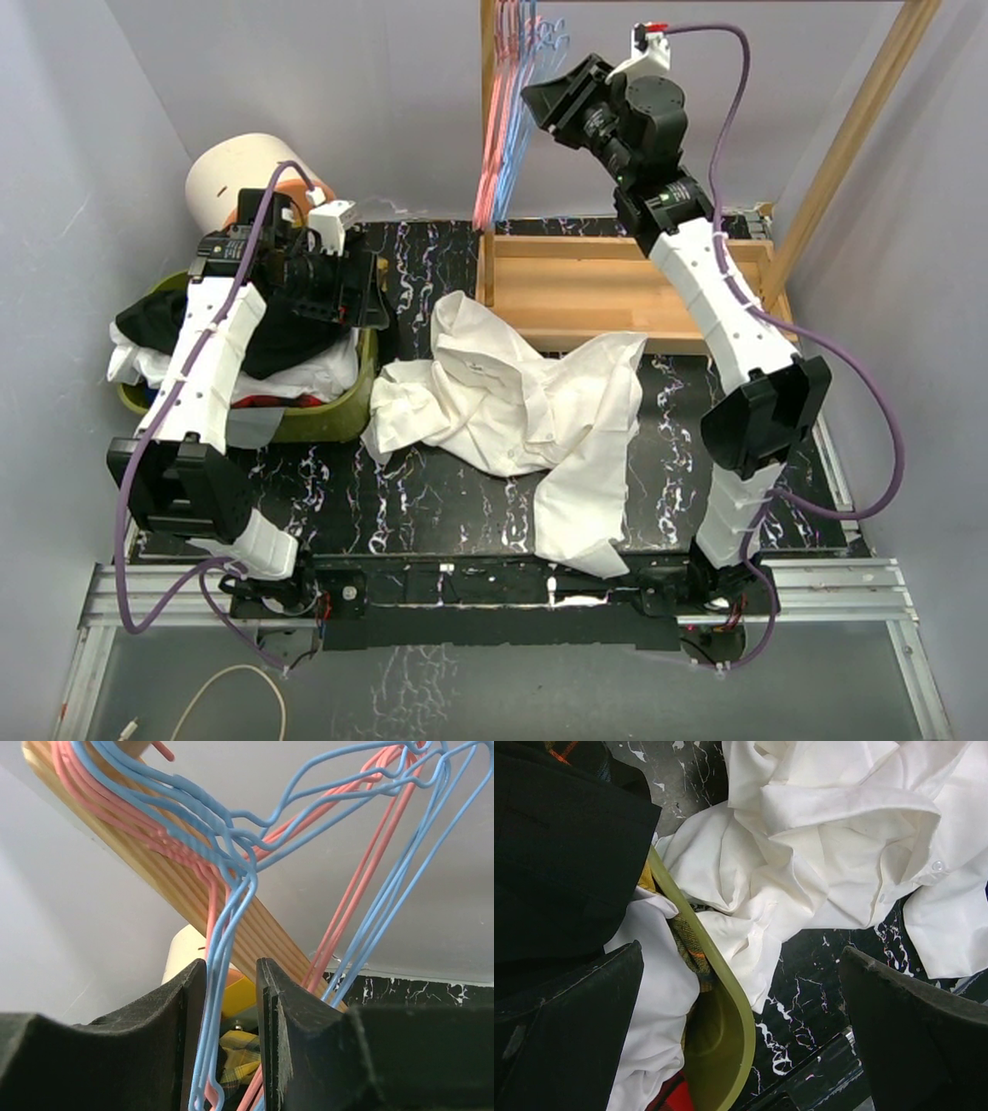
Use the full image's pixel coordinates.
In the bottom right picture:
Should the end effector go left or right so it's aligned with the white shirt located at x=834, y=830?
right

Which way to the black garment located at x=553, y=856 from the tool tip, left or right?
left

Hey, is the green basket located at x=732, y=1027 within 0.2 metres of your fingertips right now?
yes

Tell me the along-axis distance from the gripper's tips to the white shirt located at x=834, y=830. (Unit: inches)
8.9

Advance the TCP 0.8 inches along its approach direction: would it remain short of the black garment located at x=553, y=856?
yes

